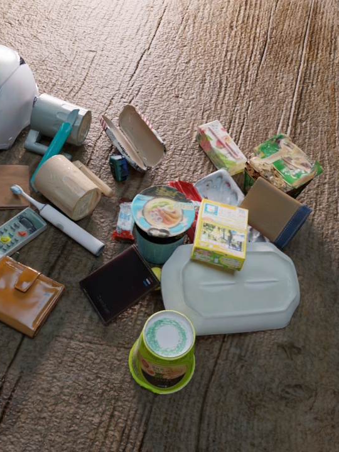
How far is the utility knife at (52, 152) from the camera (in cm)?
113.7
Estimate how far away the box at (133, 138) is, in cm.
117.9
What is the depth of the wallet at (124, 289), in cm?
100.7
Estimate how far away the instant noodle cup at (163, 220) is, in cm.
103.6
